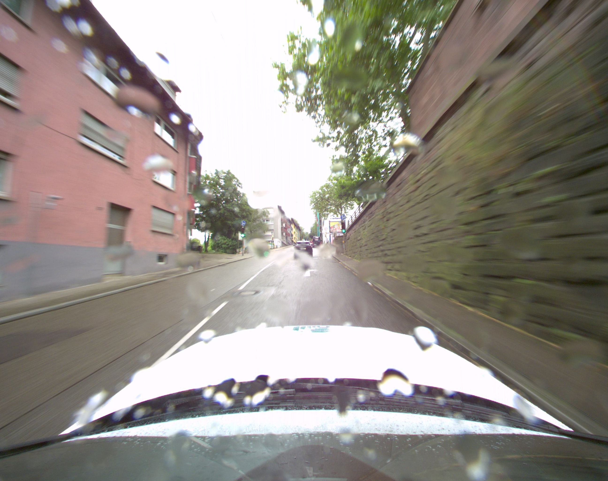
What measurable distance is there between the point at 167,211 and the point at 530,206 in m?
16.1

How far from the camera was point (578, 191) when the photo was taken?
298 centimetres

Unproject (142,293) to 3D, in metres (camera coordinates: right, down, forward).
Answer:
(-5.50, 1.78, 7.54)

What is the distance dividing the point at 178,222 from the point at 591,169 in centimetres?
1709

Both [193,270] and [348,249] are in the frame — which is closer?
[193,270]

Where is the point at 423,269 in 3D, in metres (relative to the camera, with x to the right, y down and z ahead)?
(3.36, 0.87, 6.63)

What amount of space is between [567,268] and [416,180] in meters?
5.59

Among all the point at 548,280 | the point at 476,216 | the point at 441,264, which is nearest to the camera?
the point at 548,280

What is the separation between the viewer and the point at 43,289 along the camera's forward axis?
24.1 feet

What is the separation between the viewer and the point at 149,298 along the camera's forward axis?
6.74 metres

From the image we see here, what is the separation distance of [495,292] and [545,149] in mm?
2363

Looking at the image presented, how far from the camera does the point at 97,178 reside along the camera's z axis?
9.39m

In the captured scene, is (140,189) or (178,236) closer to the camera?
(140,189)

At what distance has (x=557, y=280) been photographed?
307 centimetres

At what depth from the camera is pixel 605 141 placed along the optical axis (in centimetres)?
275

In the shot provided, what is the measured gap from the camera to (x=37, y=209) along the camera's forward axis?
7168 millimetres

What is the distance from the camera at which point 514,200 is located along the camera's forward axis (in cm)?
392

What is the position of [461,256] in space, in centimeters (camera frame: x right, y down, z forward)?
(343, 38, 510)

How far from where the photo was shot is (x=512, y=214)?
12.8ft

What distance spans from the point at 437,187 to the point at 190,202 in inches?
598

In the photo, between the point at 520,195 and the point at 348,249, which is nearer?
the point at 520,195

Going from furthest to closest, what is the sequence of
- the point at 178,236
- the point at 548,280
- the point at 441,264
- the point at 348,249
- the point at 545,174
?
1. the point at 348,249
2. the point at 178,236
3. the point at 441,264
4. the point at 545,174
5. the point at 548,280

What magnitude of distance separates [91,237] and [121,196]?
241 cm
